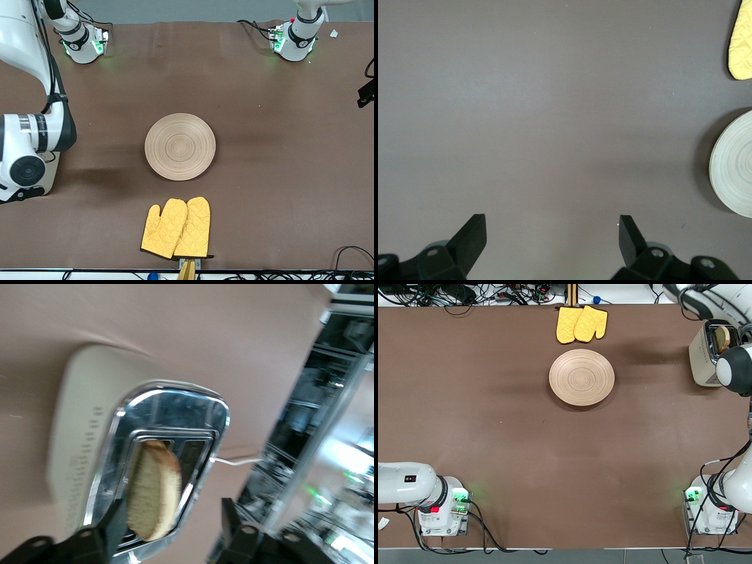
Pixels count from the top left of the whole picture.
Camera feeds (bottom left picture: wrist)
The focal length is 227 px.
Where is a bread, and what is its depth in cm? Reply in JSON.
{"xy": [153, 489], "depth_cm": 21.7}
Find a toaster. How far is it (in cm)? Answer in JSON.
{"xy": [112, 459], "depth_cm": 19.5}
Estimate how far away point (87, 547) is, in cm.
9.9
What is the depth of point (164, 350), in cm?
38.0
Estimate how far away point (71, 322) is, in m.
0.283
